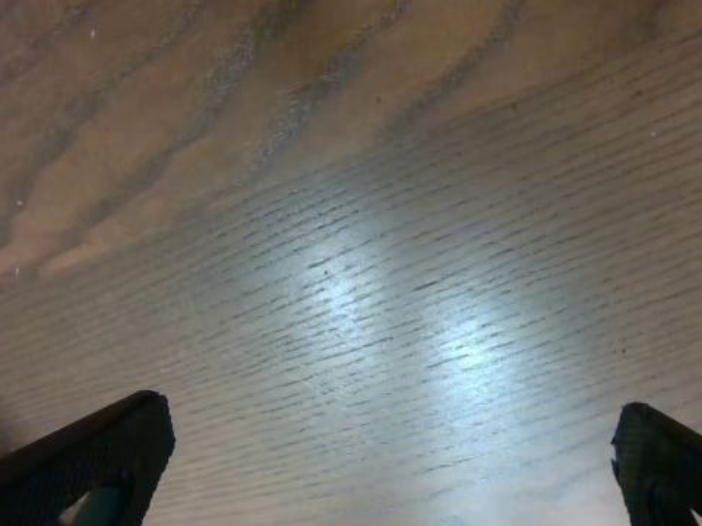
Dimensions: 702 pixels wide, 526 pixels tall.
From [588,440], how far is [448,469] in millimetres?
61

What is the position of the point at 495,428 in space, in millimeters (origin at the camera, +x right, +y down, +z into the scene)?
(60, 69, 193)

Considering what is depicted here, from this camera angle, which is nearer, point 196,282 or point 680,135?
point 680,135

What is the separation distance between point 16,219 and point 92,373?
72 millimetres

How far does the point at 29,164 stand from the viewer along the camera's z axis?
17.0cm

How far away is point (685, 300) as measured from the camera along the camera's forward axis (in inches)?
6.00

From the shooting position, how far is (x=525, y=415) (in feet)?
0.614

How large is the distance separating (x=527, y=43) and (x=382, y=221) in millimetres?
68

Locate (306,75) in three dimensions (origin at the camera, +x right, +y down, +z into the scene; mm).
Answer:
(-13, -55, 140)

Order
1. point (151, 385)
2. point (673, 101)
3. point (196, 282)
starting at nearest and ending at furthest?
point (673, 101), point (196, 282), point (151, 385)

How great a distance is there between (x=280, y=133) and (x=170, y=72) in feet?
0.120

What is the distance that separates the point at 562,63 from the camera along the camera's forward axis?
0.126 metres

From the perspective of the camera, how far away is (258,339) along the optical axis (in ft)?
0.625

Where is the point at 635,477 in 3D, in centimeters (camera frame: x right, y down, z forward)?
(5.4, 4.0, 8.5)

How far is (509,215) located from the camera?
0.490ft

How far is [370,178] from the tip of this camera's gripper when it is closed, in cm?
8.4

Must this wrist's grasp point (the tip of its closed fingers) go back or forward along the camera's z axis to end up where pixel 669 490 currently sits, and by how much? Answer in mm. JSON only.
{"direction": "back", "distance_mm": 19}

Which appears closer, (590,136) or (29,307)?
(590,136)

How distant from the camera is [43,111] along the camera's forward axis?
0.159 metres

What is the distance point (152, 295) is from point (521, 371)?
14.4 cm

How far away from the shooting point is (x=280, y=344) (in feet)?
0.622

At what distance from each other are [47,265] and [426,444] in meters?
0.168

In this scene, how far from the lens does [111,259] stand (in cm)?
18.3

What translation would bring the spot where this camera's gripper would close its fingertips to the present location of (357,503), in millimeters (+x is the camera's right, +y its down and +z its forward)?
(-4, 82, 135)

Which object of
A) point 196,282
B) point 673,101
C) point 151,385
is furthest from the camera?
point 151,385

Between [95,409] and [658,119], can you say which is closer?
[658,119]

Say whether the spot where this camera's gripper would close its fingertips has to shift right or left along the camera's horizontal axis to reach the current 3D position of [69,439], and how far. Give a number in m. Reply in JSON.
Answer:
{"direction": "left", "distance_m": 0.052}
